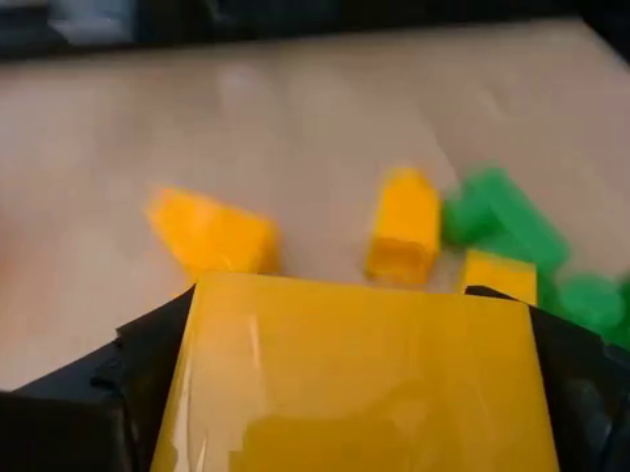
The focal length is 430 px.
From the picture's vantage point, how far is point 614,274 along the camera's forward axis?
233 millimetres

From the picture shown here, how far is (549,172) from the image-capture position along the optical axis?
0.913ft

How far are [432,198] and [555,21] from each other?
0.293 m

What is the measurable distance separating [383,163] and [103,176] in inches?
6.97

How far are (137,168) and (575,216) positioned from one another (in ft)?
0.885

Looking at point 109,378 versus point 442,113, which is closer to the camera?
point 109,378

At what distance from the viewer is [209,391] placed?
0.065 metres

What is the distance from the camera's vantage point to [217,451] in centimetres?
6.1

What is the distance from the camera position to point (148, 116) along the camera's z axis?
0.965ft

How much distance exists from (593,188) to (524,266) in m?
0.120

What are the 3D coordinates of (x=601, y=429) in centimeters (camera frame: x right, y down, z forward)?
(4.4, 3.0, 6.6)

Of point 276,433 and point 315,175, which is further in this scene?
point 315,175

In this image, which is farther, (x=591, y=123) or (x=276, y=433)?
(x=591, y=123)

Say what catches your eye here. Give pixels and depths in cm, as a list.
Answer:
- smooth yellow block (358, 375): 6.8 cm

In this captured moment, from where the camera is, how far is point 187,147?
0.910ft

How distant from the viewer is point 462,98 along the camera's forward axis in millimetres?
320

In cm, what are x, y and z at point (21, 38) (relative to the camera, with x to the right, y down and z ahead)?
(-22.5, -15.1, 31.7)

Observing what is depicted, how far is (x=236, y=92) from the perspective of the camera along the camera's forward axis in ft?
1.031
